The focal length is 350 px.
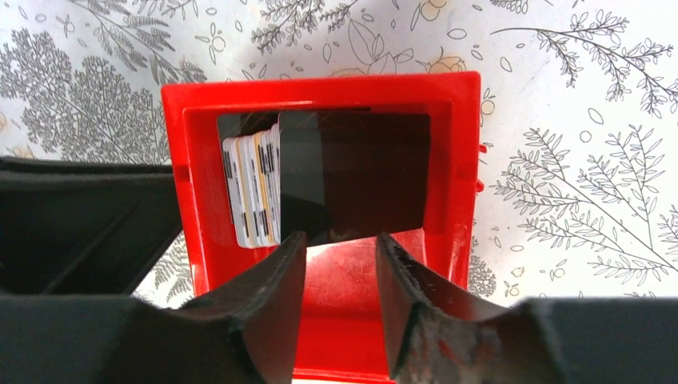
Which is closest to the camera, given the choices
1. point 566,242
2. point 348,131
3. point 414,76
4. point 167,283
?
point 414,76

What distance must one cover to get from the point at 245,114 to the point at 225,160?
22 millimetres

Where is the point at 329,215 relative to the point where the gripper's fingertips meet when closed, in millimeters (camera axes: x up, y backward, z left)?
(10, -2, 5)

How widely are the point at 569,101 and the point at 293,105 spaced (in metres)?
0.15

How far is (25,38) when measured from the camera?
0.710ft

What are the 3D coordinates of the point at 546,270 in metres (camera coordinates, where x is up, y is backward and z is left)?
(-0.046, -0.209, -0.125)

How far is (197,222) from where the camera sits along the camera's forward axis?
14.5cm

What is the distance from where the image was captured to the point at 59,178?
0.411 feet

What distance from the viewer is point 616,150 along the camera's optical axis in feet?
0.61

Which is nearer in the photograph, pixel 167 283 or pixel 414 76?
pixel 414 76

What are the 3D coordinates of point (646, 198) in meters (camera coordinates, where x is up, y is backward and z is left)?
(-0.001, -0.190, -0.169)

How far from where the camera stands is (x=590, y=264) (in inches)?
8.04

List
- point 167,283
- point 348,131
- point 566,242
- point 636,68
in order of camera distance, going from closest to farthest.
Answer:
point 348,131 → point 636,68 → point 566,242 → point 167,283

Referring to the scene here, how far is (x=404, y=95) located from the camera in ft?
0.40

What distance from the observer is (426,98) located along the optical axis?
0.395ft

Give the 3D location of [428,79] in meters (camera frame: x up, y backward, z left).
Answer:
(0.040, -0.118, -0.030)

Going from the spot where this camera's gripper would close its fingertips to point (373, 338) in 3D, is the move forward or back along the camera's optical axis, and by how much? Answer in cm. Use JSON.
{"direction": "forward", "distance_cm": 7.1}

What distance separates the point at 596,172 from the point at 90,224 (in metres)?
0.25

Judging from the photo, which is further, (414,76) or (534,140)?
(534,140)

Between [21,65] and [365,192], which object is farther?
[21,65]

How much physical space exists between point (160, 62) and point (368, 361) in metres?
0.22

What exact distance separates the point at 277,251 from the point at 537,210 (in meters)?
0.16

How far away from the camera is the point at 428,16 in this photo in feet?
0.60

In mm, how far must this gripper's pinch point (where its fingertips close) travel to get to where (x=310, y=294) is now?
102

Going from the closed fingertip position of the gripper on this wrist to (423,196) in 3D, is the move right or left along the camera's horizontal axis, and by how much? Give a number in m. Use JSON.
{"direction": "right", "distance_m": 0.037}

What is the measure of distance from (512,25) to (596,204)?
110mm

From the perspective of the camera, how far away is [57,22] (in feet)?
0.69
